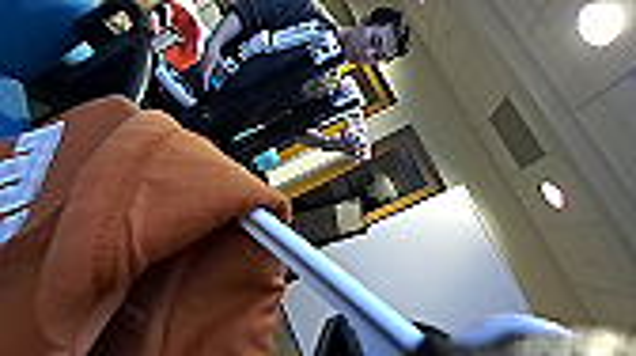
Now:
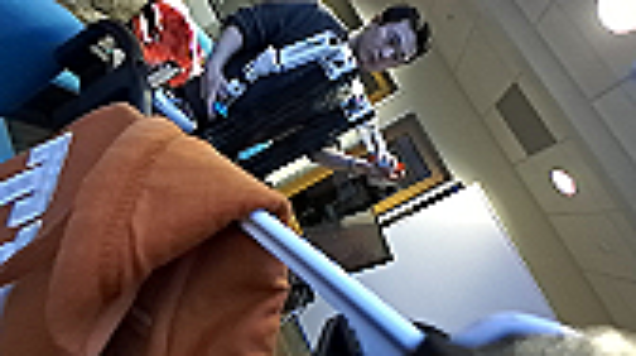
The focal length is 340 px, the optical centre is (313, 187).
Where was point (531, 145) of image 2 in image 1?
[523, 159]
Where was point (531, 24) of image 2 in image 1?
[522, 41]
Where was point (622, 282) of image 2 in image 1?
[610, 296]
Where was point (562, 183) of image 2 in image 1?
[550, 196]
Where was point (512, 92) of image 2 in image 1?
[505, 107]
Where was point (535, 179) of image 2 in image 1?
[527, 193]
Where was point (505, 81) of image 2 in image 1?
[497, 96]
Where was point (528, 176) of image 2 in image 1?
[520, 189]
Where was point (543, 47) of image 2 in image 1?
[532, 62]
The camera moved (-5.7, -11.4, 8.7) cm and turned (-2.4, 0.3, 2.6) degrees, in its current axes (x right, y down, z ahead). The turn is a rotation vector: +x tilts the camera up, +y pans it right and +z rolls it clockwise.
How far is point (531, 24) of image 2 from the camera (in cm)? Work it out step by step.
In image 1: (522, 41)
Lens distortion: small
With the camera's turn undone = (522, 41) rotated by (2.4, -0.3, -2.6) degrees = (516, 15)
Parallax in x = 516 − 531 = -15 px
Pixels from centre = 516 − 313 = 203 px
Depth = (focal length × move right − pixels from centre × move ahead) ÷ parallax = (340 × (-5.7) − 203 × 8.7) ÷ (-15) = (-1938 − 1766.1) ÷ (-15) = -3704.1 ÷ (-15) = 246.9 cm
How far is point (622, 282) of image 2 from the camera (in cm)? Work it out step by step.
In image 1: (610, 296)
Lens distortion: small
With the camera's turn undone = (610, 296) rotated by (2.4, -0.3, -2.6) degrees = (608, 267)
Parallax in y = 267 − 282 = -15 px
Pixels from centre = 267 − 187 = 80 px
Depth = (focal length × move down − pixels from centre × move ahead) ÷ parallax = (340 × (-11.4) − 80 × 8.7) ÷ (-15) = (-3876 − 696) ÷ (-15) = -4572 ÷ (-15) = 304.8 cm
